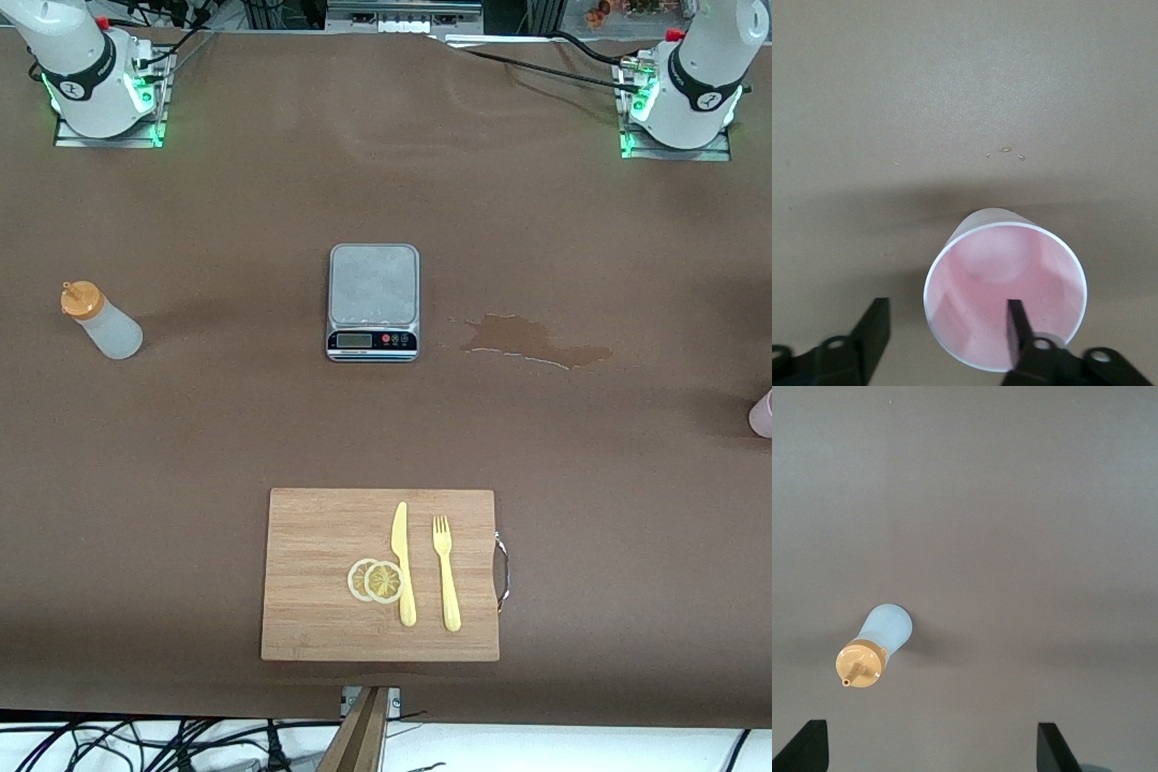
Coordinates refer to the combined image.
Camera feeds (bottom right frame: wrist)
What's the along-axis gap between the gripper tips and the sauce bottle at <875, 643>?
25.1cm from the fingertips.

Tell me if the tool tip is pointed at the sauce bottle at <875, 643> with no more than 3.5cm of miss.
Nope

